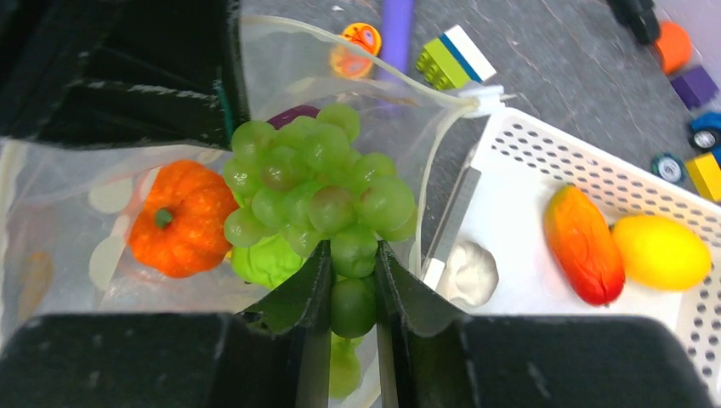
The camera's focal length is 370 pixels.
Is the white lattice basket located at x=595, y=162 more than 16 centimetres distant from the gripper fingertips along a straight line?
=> Yes.
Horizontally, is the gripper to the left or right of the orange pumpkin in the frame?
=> Right.
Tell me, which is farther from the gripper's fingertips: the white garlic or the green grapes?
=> The white garlic.
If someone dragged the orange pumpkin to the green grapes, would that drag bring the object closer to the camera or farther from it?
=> Closer.
